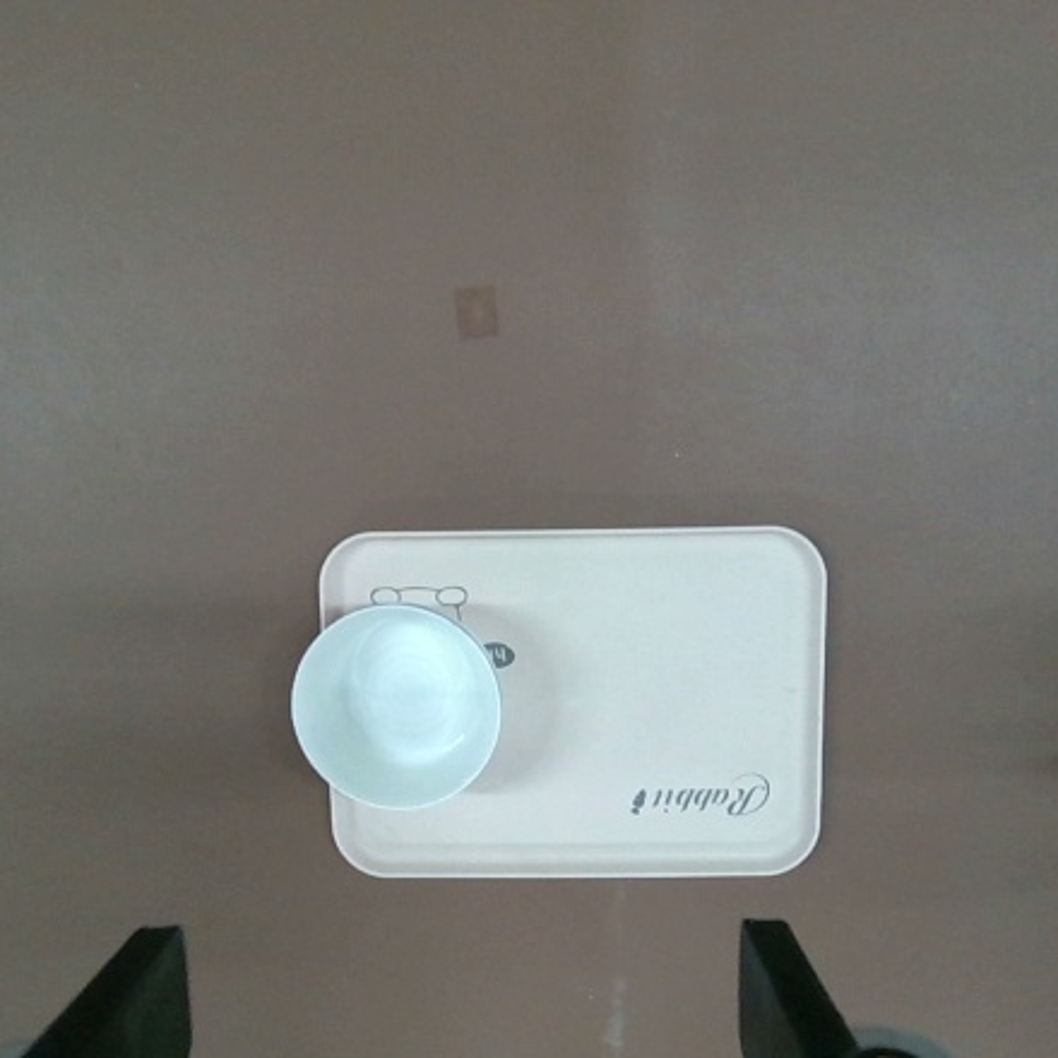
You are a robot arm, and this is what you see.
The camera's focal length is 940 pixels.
<question>What's the actual width across the light blue cup seen at <393, 698> (cm)? Digits only.</question>
<answer>12.1</answer>
<question>If you stretched a string from the tray seen at <655, 650> straight to the light blue cup seen at <393, 698>, how long would it be (cm)? Digits only.</question>
<answer>16.3</answer>
